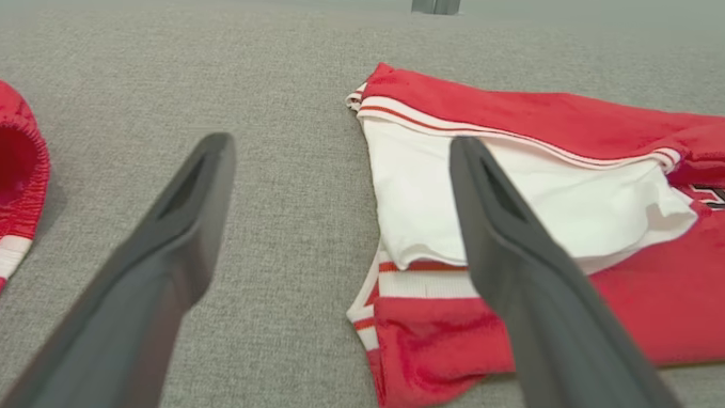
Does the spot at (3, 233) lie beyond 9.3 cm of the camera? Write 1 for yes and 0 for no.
1

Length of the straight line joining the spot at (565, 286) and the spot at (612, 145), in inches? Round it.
A string stretched from the spot at (565, 286) to the spot at (612, 145) would measure 10 in.

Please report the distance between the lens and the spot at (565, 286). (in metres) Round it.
The spot at (565, 286) has a depth from the camera of 0.08 m.

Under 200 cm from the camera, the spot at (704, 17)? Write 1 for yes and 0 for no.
1

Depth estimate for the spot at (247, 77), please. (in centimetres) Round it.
The spot at (247, 77) sits 34 cm from the camera.

